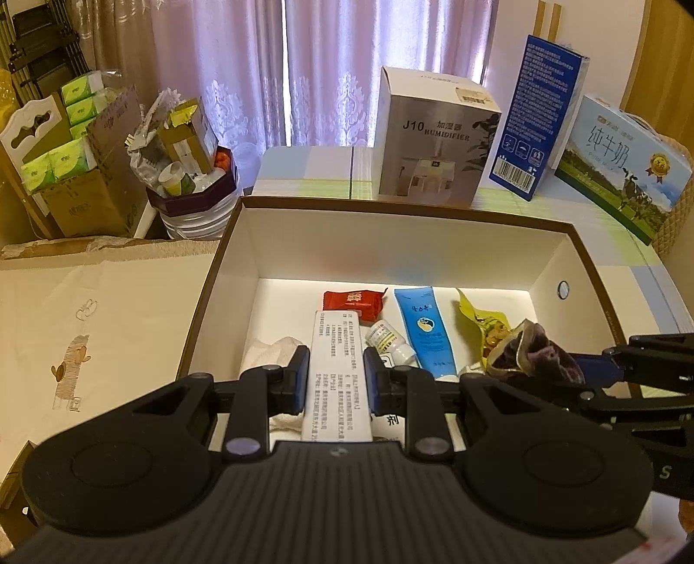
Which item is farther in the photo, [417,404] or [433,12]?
[433,12]

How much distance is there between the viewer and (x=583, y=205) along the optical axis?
500 mm

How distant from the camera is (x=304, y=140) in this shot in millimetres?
1391

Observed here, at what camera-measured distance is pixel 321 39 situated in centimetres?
105.0

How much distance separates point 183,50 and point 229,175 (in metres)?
0.73

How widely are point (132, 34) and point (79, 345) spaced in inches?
51.07

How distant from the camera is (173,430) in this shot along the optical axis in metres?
0.06

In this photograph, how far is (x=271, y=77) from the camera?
1.14m

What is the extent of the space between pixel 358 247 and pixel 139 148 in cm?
78.4

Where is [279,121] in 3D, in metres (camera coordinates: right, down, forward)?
(-0.261, -0.677, 1.306)

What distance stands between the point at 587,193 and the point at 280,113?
3.977 ft

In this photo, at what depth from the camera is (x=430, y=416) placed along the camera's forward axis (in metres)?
0.07

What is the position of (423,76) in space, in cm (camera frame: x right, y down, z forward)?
(10.5, -24.3, 33.6)

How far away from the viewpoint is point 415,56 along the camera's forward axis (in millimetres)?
1086

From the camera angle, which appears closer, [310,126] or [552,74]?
[552,74]

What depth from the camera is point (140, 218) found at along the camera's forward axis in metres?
0.91

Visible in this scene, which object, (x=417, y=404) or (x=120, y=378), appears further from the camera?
(x=120, y=378)

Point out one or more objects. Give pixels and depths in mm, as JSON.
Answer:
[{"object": "full bin", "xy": [191, 191], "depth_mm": 844}, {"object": "dark purple scrunchie", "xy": [538, 358], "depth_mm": 137}, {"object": "long white printed carton", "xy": [335, 347], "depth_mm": 130}, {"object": "cream embroidered cloth", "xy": [95, 329], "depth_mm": 601}, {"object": "humidifier carton", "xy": [435, 139], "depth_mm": 338}, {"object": "small white bottle", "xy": [388, 340], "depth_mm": 290}]
